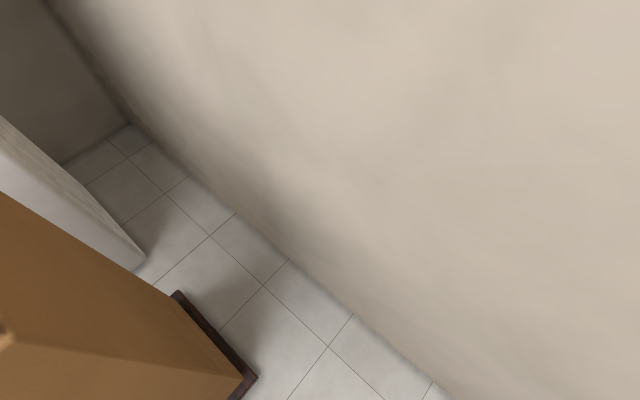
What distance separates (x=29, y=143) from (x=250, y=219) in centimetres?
110.9

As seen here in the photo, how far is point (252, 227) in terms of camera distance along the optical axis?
1.810 m

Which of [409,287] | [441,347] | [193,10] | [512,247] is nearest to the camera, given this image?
[512,247]

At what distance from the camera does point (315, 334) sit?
1.493 m

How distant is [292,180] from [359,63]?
1.694ft

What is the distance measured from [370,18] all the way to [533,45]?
0.637ft

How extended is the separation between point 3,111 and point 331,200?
2.028 meters

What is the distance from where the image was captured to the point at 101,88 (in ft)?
6.563

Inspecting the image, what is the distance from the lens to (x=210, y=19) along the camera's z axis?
0.654 meters

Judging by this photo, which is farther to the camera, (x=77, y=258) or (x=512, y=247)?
(x=77, y=258)

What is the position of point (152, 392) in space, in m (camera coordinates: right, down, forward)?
(-0.386, 0.444, 0.707)

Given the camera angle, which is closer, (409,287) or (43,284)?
(43,284)

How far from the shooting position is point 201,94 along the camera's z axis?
0.971m

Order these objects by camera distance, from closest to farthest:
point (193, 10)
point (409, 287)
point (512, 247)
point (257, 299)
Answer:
point (512, 247) → point (193, 10) → point (409, 287) → point (257, 299)

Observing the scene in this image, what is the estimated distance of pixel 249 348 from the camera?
4.803 ft

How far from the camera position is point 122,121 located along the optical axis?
2.225 meters

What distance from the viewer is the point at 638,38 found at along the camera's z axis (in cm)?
25.0

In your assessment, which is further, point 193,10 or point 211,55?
point 211,55

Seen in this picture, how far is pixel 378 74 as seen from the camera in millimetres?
451

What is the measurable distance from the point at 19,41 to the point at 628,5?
7.681 ft

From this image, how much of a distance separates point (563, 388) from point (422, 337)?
0.447 meters

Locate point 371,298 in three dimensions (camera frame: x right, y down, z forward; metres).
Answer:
(0.199, 0.380, 1.183)

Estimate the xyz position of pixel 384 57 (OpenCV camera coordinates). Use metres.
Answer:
(0.089, -0.197, 0.425)
